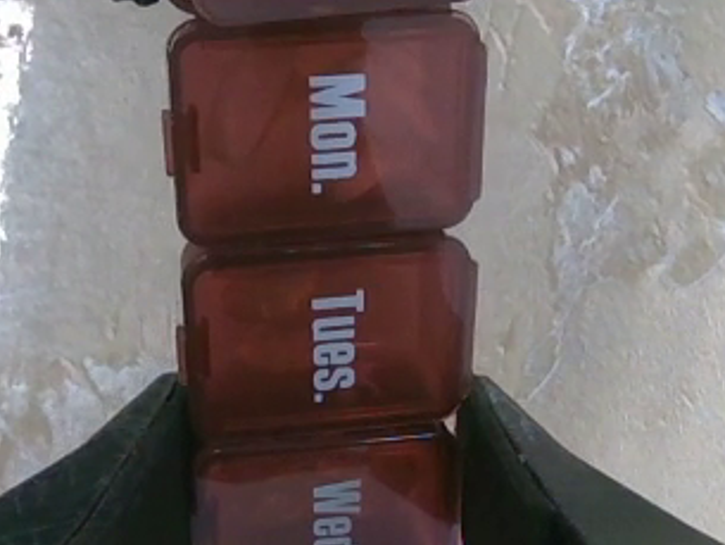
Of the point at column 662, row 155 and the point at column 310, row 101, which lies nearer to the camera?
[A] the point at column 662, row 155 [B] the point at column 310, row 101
[B]

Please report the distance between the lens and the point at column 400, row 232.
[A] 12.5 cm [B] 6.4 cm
[A]

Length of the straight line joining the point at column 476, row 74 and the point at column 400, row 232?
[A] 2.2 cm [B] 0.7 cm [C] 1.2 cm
[A]

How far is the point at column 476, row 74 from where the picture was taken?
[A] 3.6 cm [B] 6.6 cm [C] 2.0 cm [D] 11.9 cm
[D]

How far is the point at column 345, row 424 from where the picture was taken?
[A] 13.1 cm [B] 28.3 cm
[A]

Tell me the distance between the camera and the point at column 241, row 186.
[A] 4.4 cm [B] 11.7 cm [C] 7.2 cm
[B]

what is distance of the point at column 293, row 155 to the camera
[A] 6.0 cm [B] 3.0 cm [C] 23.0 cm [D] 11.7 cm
[D]

